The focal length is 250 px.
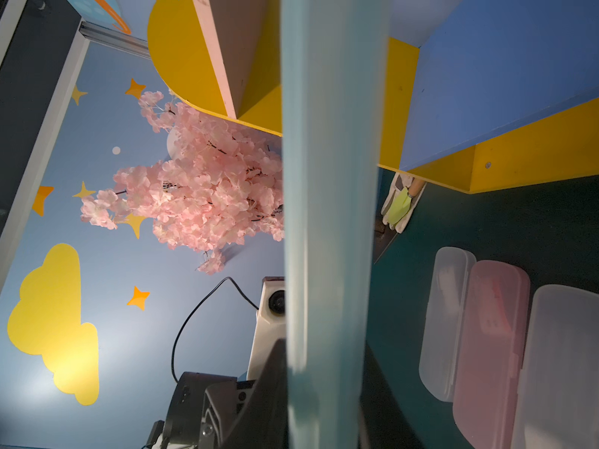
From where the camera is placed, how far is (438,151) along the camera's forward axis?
0.305m

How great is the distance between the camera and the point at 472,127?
25.5 centimetres

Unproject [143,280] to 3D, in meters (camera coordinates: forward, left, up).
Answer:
(0.736, 0.436, -0.144)

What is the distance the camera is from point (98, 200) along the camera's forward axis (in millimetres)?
478

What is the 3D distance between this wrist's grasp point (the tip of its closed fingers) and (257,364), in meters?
0.156

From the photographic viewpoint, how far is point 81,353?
70.4 centimetres

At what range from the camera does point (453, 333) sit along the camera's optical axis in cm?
38.1

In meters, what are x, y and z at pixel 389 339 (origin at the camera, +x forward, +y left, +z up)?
(0.573, -0.206, -0.240)

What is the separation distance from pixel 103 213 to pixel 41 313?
1.427 ft

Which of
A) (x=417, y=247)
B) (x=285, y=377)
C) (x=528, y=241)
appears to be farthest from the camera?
(x=417, y=247)

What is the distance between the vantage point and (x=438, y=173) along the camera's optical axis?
400mm

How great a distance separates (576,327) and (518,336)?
0.062 metres

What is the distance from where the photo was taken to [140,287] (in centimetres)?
73.4

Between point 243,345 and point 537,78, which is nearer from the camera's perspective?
point 537,78

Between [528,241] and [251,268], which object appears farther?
[251,268]

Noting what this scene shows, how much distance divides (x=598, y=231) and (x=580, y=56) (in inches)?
7.05

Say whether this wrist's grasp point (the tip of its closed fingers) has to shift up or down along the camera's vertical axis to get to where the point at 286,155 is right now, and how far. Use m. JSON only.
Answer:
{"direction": "up", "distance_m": 0.060}

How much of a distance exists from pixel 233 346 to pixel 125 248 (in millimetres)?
401

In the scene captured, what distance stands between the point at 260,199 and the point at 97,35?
697 mm

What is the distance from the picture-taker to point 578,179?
26.8 cm

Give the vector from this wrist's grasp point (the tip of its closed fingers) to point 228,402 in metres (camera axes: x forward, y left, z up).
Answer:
(0.099, 0.062, -0.077)

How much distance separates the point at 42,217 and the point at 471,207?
102.6 centimetres

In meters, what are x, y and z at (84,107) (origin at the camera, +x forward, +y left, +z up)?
(0.738, 0.618, 0.316)

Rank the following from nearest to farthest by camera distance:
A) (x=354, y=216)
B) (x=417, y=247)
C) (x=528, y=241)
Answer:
(x=354, y=216) < (x=528, y=241) < (x=417, y=247)

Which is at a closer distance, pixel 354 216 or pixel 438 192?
pixel 354 216

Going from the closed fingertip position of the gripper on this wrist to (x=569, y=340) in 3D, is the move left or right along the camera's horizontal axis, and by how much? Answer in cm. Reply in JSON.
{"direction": "right", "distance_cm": 25.9}

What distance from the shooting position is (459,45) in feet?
0.979
